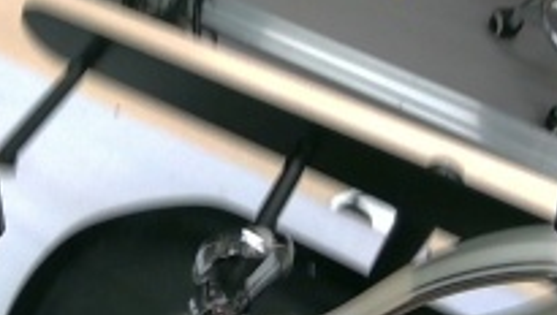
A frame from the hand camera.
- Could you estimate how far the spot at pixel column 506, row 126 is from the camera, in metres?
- 1.077m.
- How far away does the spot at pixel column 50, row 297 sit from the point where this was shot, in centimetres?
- 30.3cm.
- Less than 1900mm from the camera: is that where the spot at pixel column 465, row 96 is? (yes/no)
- Yes.
